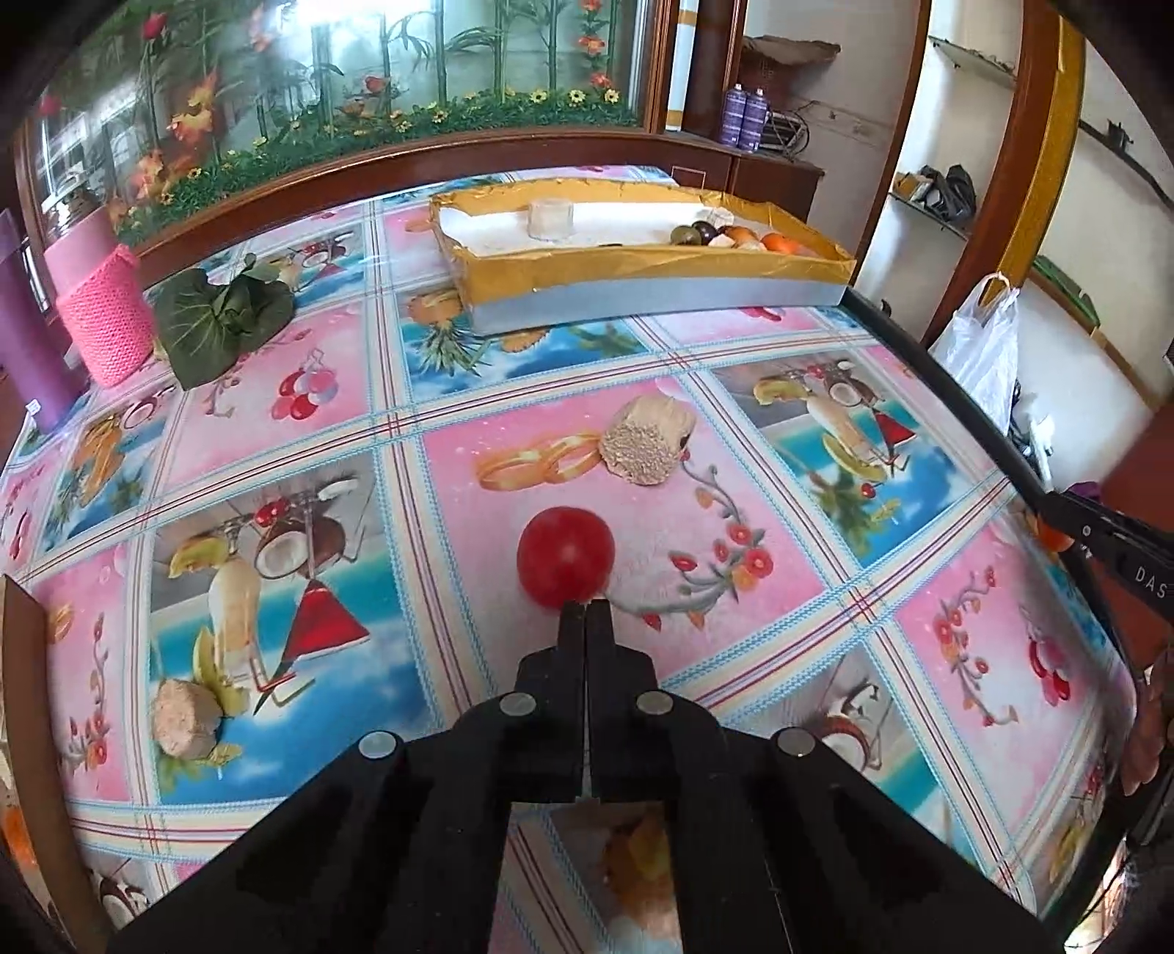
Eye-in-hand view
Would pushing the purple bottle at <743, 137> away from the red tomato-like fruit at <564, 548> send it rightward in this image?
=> yes
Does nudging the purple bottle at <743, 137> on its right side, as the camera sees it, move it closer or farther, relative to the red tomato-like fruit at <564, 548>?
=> closer
